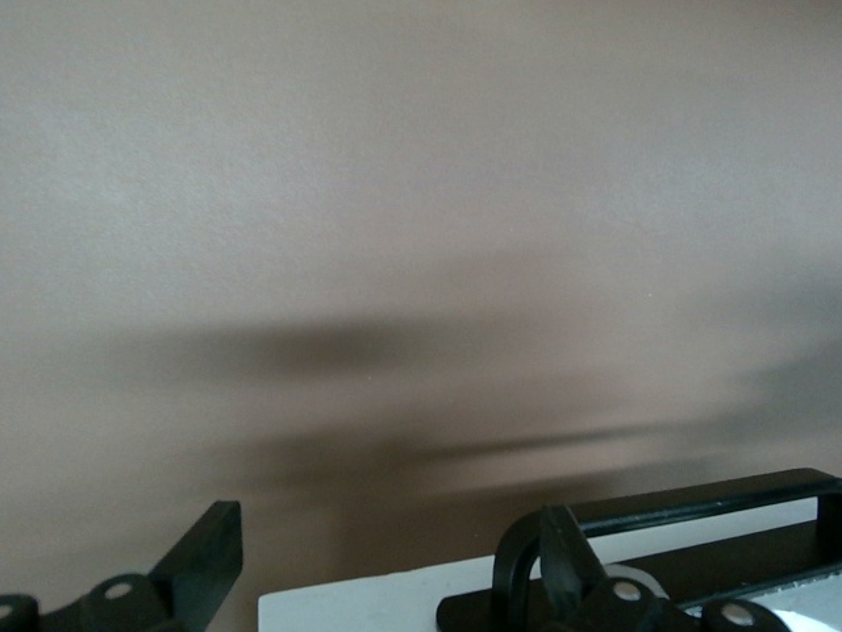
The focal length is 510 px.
Tell me the sideways distance I'd have to cover to line up with the handle located at (711,508). Measure in cm. Answer in a sentence.
Answer:
The left/right gap between the gripper fingers and the handle located at (711,508) measures 11.7 cm right.
Along the approach direction, how far is the handle located at (711,508) past the fingertips? Measure in cm. Answer in a sentence.
Answer:
The approach depth from the fingertips to the handle located at (711,508) is about 2.4 cm.
